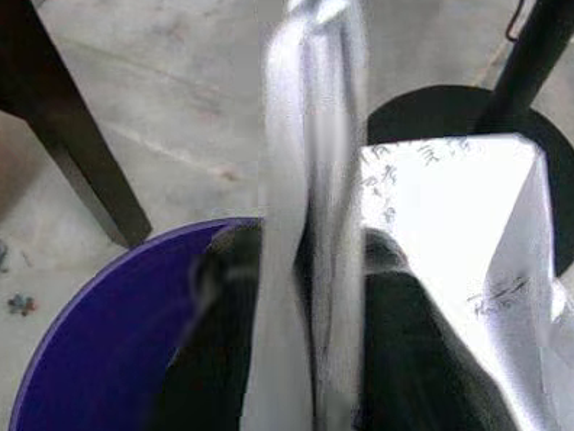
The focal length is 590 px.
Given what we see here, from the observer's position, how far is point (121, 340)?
433 millimetres

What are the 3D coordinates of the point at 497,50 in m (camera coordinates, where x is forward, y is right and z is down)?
(0.841, 0.296, -0.232)

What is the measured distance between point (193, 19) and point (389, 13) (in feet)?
0.943

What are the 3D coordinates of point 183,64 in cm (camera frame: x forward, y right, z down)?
(83.6, -14.9, -21.5)

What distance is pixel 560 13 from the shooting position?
1.569 ft

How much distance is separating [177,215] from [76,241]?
0.442ft

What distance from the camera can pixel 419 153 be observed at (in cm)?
12.2

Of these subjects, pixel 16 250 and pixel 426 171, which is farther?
pixel 16 250

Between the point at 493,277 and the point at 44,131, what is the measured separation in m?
0.452

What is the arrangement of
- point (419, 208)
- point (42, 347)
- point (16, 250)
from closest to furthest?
point (419, 208) < point (42, 347) < point (16, 250)

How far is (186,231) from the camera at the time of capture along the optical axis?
40.1 centimetres

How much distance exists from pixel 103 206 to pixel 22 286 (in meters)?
0.192

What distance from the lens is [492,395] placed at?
2.41 inches

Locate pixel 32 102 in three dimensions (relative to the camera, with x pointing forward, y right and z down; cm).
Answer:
(45.3, -20.0, -8.9)

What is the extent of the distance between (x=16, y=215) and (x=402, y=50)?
1.888 ft

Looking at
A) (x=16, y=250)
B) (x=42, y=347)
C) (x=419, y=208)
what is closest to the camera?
(x=419, y=208)

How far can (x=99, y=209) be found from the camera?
637mm

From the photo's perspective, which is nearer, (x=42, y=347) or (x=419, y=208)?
(x=419, y=208)

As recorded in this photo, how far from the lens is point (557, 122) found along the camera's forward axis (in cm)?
79.4

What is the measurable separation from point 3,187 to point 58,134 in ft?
1.098

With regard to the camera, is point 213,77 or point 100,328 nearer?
point 100,328

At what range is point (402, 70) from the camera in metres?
0.828

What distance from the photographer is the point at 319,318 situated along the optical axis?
0.212 ft
